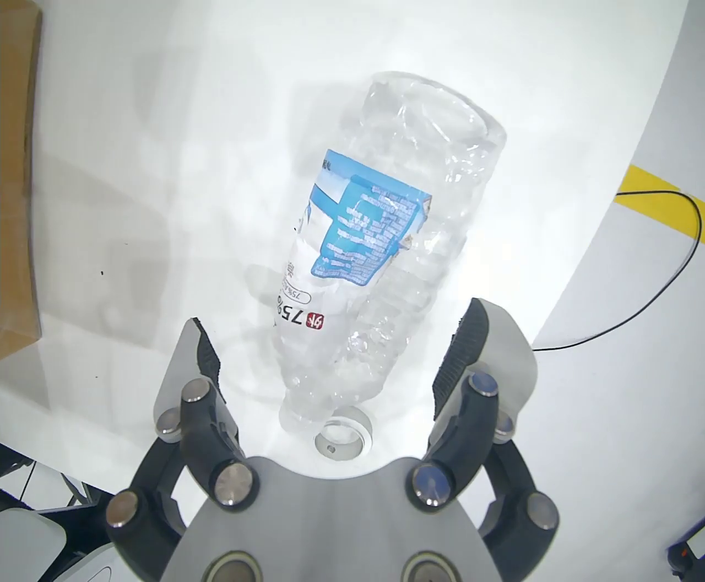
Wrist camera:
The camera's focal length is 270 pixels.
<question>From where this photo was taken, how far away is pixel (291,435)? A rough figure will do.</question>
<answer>21 centimeters</answer>
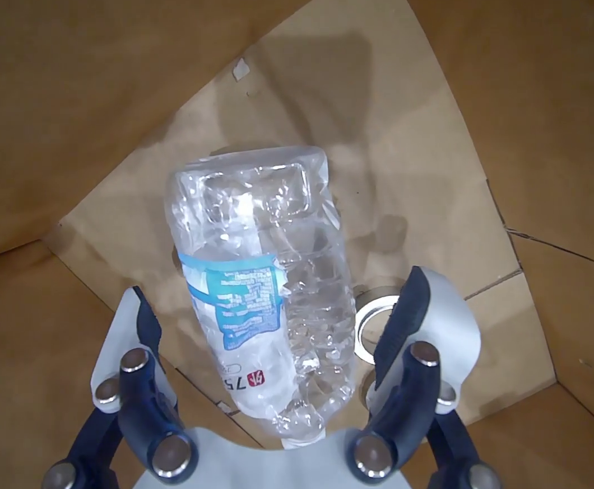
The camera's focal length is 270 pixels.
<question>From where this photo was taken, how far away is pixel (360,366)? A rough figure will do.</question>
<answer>18 centimeters</answer>
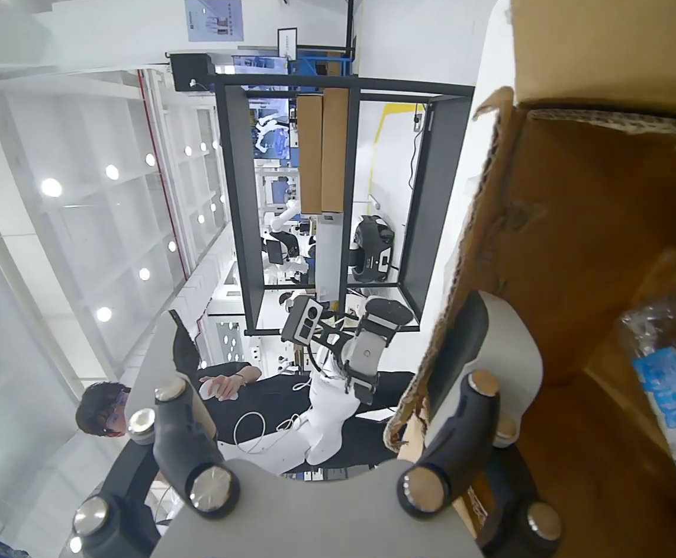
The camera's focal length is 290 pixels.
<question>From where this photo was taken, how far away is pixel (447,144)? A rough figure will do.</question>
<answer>91 centimeters</answer>
